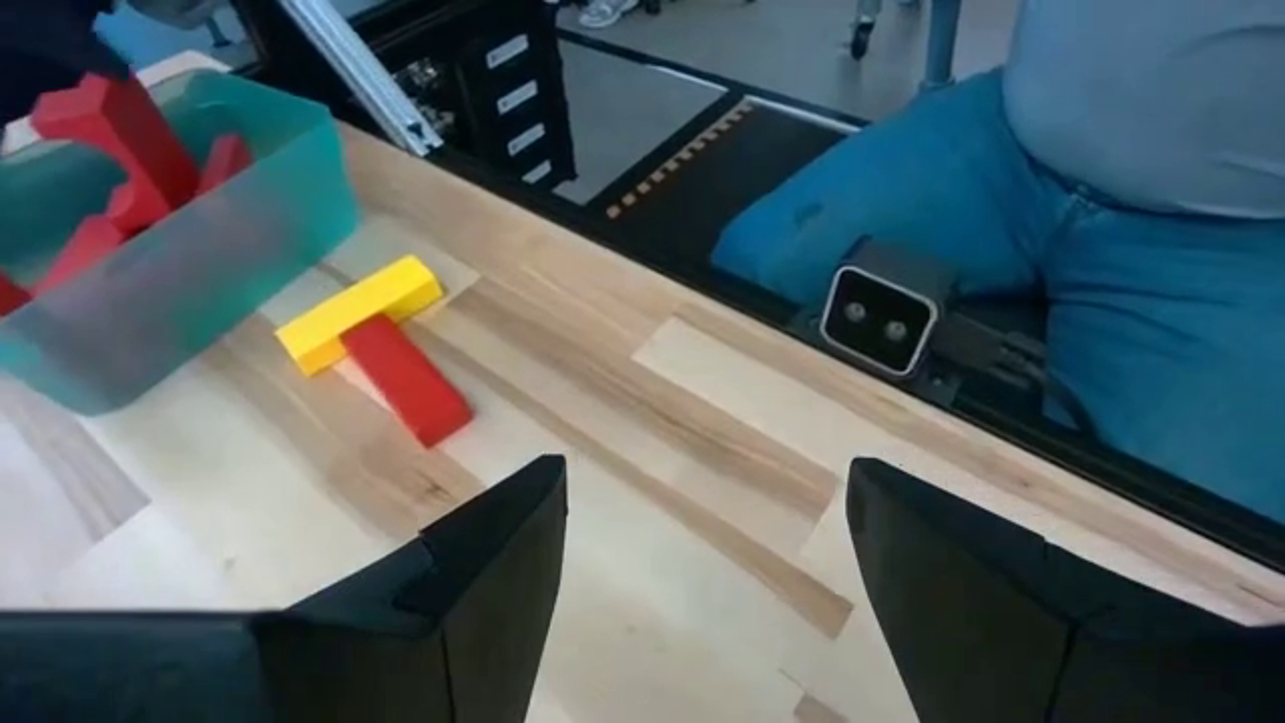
Input: Could you check which is nearer to the camera, the red block at (422, 394) or the yellow block at (398, 290)?
A. the yellow block
B. the red block
Output: B. the red block
Input: I want to know how far the yellow block at (398, 290) is from the red block at (422, 394).
A. 7.1 centimeters
B. 3.6 centimeters
Output: A. 7.1 centimeters
Input: Would a ruler show the red block at (422, 394) as wider than 4.6 centimeters?
A. No
B. Yes
Output: A. No
